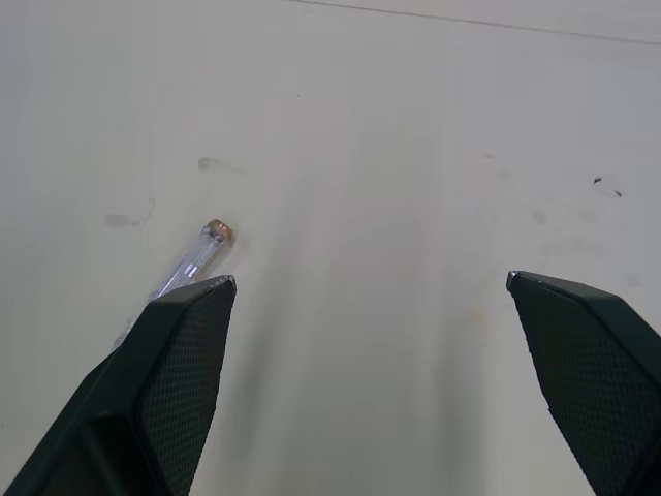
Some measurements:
- What is the depth value of the point at (329, 219)?
A. 8.2 in
B. 12.1 in
- A
- I need to know which is nearer the camera, the point at (408, 406) or the point at (442, 229).
A. the point at (442, 229)
B. the point at (408, 406)
- B
- Give the depth of the point at (614, 198) relative to the camera.
A. 5.4 in
B. 3.4 in
C. 2.2 in
D. 8.4 in
- D
- If you measured straight from the point at (286, 391) to the point at (442, 229) with a ruler, what would you get?
A. 6.3 in
B. 9.3 in
C. 13.7 in
D. 4.3 in
- D
- I'd like the distance from the camera to the point at (286, 391).
A. 6.8 in
B. 12.3 in
- A
- the depth at the point at (441, 315)?
A. 2.3 in
B. 4.1 in
C. 7.3 in
D. 1.3 in
- C
- Estimate how far from the lens the point at (199, 261) is.
A. 7.6 in
B. 14.6 in
C. 28.0 in
- A
- Could you work out the distance between the point at (441, 315) and the point at (329, 219)?
A. 5.6 in
B. 2.9 in
C. 1.5 in
D. 11.0 in
- B
